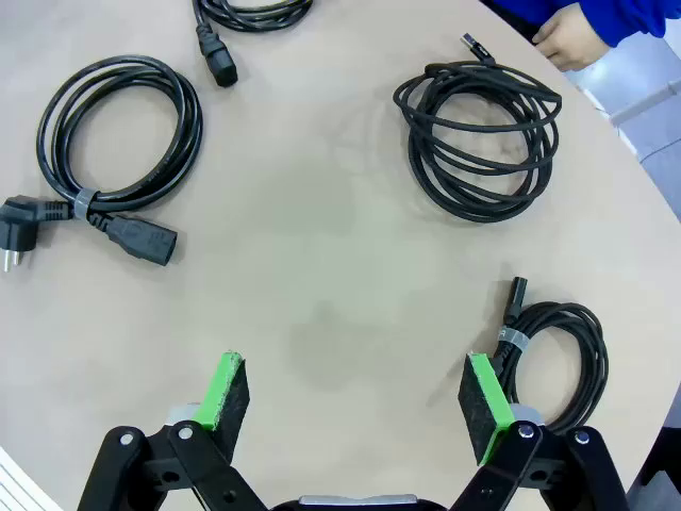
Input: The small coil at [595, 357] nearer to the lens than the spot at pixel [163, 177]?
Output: No
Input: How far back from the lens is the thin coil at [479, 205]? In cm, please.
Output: 26.9 centimeters
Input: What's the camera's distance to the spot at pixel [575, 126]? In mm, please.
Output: 312 millimeters
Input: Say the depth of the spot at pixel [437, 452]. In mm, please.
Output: 254 millimeters
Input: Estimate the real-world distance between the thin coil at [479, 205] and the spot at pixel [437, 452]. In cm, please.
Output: 18.5 centimeters
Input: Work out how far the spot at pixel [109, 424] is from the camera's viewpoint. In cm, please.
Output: 21.7 centimeters
